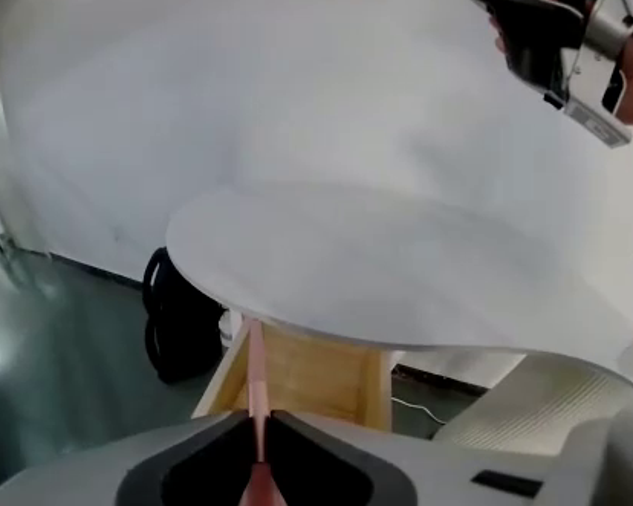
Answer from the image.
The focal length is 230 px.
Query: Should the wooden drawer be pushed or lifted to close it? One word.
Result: Pushed
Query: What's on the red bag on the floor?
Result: The bag is black, not red.
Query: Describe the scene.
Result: A white table with a curved edge stands by a white wall, with an open wooden drawer below it. A black bag rests on the dark green floor to the left, and a pale chair is at the right. The black gripper is at the bottom, and part of another device shows at the top right.
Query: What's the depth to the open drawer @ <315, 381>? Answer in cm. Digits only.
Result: 36.6
